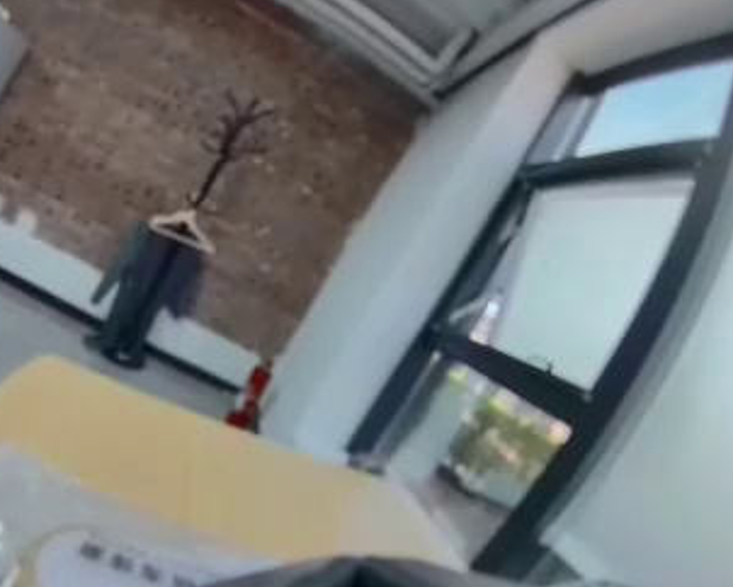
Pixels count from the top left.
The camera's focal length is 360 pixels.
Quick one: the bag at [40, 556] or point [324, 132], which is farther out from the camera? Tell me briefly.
Depth comparison of point [324, 132] and the bag at [40, 556]: the farther is point [324, 132].
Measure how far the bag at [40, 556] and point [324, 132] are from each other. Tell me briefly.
Measured in 3D, the distance from the bag at [40, 556] to point [324, 132] is 2.68m.
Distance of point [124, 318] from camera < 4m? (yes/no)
yes
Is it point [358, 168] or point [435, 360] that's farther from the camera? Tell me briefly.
Checking point [358, 168] against point [435, 360], the farther from the camera turns out to be point [358, 168].
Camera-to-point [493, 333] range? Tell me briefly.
The range from the camera to point [493, 333] is 1.45m.
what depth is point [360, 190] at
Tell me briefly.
From the viewpoint of this photo, point [360, 190] is 2.61m away.
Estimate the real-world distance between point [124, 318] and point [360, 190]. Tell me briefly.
The distance separating point [124, 318] and point [360, 190] is roughly 1.75m.
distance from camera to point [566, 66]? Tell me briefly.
The camera sees point [566, 66] at a depth of 1.69m.
